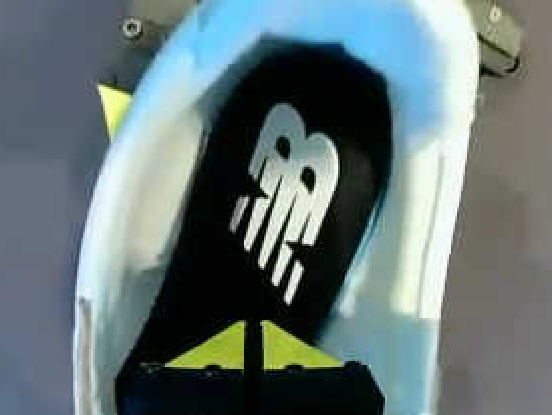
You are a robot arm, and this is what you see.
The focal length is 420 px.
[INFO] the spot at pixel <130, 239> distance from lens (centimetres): 9.3
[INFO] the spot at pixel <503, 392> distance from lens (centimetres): 20.5
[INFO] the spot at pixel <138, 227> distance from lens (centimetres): 9.7
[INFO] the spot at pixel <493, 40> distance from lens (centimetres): 11.7
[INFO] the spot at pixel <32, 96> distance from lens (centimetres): 15.6
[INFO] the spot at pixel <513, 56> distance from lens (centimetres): 12.1
